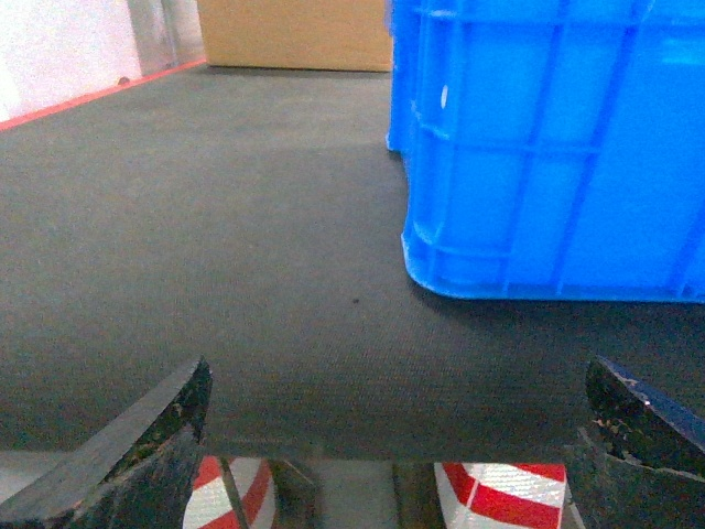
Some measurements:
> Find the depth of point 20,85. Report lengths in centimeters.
About 67.8 centimeters.
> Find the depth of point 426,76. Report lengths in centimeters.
About 21.7 centimeters.
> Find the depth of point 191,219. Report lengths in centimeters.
About 35.6 centimeters.
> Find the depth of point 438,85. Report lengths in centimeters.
About 21.6 centimeters.
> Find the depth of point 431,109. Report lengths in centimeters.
About 22.4 centimeters.
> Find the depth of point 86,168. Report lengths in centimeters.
About 46.2 centimeters.
